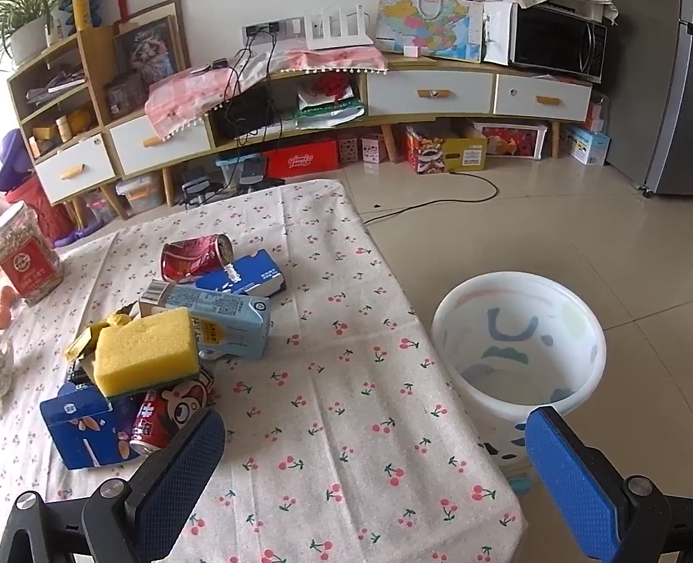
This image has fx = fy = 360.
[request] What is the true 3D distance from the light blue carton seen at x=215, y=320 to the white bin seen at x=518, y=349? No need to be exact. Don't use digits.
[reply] thirty-nine centimetres
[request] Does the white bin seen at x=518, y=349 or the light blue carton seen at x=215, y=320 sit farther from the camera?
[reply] the white bin
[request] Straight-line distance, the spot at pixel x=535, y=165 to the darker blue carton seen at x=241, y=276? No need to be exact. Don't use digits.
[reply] one hundred thirty-eight centimetres
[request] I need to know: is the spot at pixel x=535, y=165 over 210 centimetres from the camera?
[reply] no
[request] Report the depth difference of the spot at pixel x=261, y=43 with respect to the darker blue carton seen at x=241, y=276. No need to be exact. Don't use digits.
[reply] seventy-one centimetres
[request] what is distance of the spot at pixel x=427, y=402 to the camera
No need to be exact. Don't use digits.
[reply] twenty-eight centimetres
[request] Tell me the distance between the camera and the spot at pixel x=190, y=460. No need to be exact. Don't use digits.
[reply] eight centimetres
